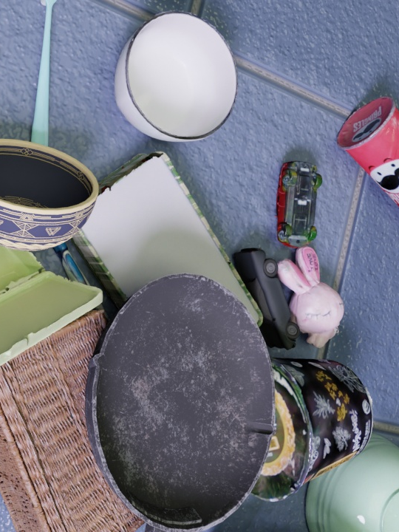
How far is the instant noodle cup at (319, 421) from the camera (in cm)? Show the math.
Edge pixels: (283, 358), (283, 499)
Actual size ≈ 13.9 cm
Apparent size = 499 - 358 = 141 px
Focal length ≈ 680 px
Depth = focal length · actual size / apparent size = 680 · 13.9 / 141 = 67.0 cm
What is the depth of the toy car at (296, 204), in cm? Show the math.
Edge pixels: (303, 161), (294, 249)
Actual size ≈ 9.3 cm
Apparent size = √((303 - 294)² + (249 - 161)²) = 88 px
Depth = focal length · actual size / apparent size = 680 · 9.3 / 88 = 71.9 cm
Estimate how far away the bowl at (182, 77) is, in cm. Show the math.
Edge pixels: (175, 12), (175, 142)
Actual size ≈ 12.1 cm
Apparent size = 142 - 12 = 130 px
Depth = focal length · actual size / apparent size = 680 · 12.1 / 130 = 63.3 cm
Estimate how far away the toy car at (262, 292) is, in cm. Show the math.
Edge pixels: (247, 248), (289, 349)
Actual size ≈ 11.2 cm
Apparent size = √((289 - 247)² + (349 - 248)²) = 109 px
Depth = focal length · actual size / apparent size = 680 · 11.2 / 109 = 69.9 cm
